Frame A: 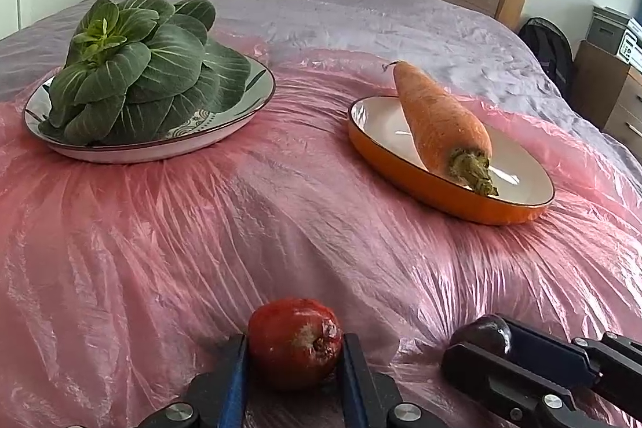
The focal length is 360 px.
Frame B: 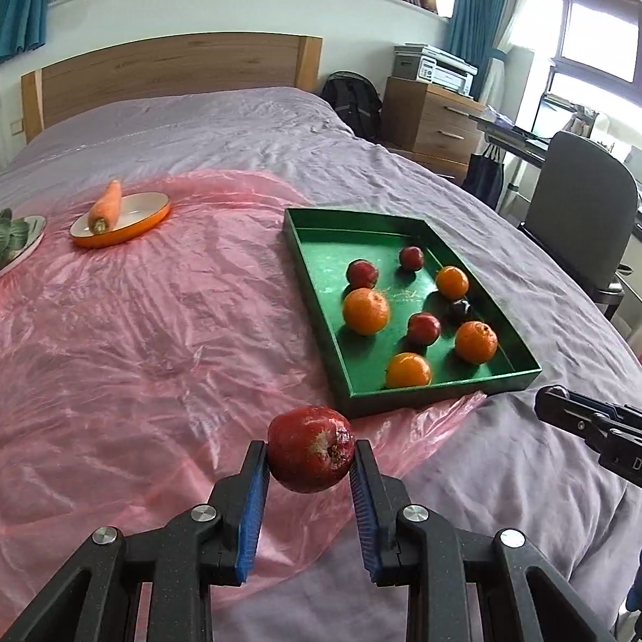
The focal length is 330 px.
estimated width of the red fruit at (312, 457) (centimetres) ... 2.9
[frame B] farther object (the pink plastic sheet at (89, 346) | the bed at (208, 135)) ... bed
